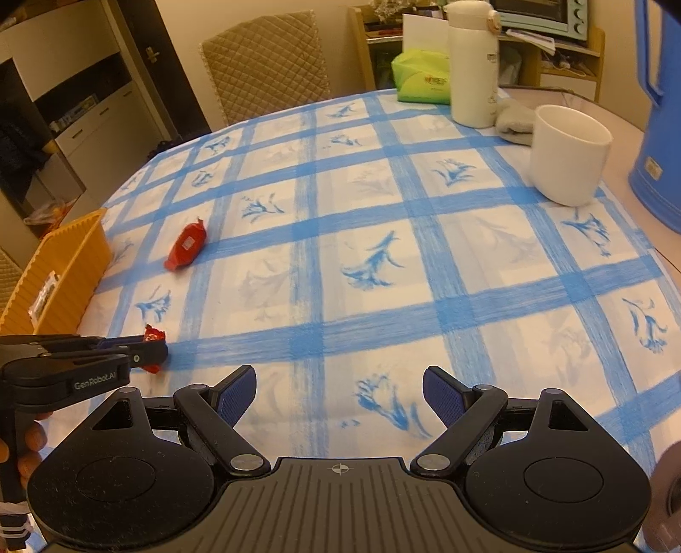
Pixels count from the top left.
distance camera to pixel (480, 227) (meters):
0.264
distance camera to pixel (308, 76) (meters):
0.952
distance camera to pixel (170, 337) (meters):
0.263
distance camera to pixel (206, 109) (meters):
1.195
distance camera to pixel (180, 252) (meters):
0.303
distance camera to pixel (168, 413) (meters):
0.078
